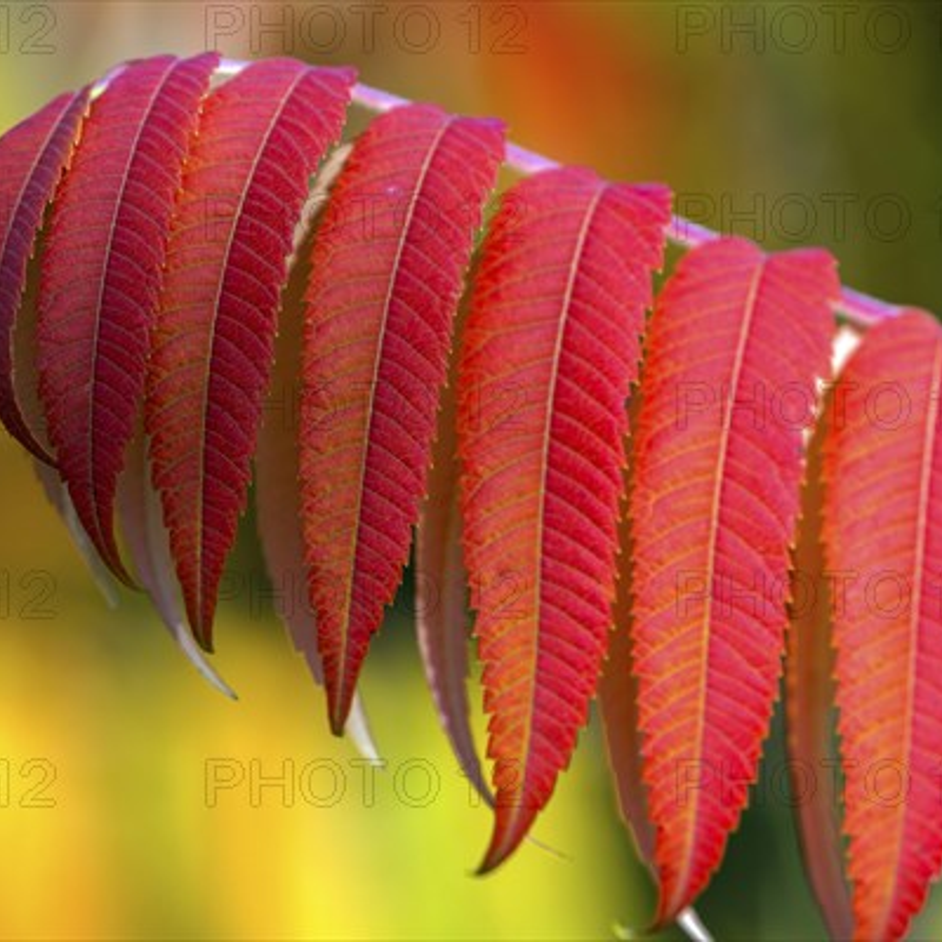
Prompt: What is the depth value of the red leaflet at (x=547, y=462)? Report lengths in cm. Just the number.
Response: 30.9

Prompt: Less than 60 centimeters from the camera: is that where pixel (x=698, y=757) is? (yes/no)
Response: Yes

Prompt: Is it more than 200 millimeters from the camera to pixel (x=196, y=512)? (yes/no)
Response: Yes

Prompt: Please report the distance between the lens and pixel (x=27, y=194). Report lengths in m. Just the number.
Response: 0.318

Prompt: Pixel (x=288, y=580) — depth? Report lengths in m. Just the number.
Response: 0.335

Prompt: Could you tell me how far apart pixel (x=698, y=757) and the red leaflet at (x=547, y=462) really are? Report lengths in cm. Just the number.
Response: 4.2

